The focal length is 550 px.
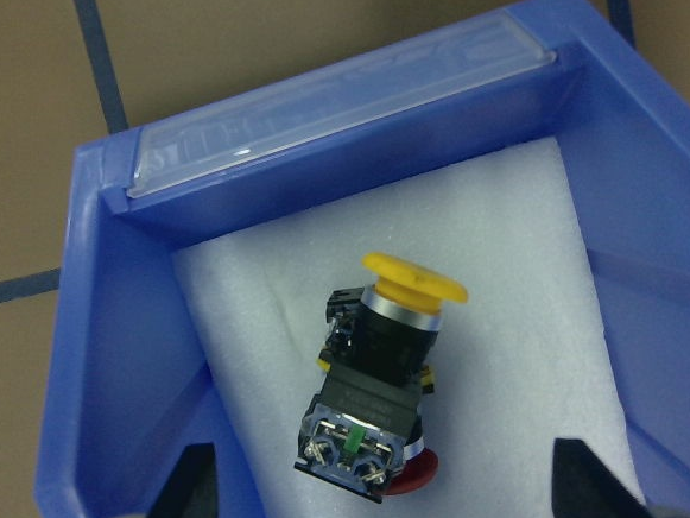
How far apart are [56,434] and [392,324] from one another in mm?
102

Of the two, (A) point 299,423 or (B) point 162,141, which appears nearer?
(B) point 162,141

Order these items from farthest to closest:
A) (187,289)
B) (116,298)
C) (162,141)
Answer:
1. (187,289)
2. (162,141)
3. (116,298)

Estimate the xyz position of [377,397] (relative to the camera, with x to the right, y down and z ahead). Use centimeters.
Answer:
(1.1, 4.6, 18.3)

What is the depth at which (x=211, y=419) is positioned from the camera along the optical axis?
0.23m

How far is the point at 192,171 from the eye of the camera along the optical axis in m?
0.20

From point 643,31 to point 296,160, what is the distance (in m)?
0.18

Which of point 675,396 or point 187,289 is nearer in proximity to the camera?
point 675,396

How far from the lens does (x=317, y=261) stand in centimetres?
23.8

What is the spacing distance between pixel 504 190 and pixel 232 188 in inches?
4.46

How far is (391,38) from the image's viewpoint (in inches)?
10.01

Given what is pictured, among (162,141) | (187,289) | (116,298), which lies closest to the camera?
(116,298)

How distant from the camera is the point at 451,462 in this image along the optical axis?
24.7cm

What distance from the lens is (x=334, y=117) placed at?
0.652 ft

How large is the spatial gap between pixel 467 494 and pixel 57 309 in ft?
0.62

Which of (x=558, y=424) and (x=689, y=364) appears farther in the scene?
(x=558, y=424)

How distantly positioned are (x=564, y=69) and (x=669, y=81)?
0.335ft

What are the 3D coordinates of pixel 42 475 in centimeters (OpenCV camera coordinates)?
(-7.6, 5.4, 13.7)

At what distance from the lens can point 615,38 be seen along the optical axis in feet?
0.61

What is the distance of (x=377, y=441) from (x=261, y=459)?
83 mm

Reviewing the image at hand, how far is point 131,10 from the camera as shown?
251 mm

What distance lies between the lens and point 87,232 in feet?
0.61

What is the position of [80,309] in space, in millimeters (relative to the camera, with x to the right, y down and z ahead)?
(-80, 15, 166)
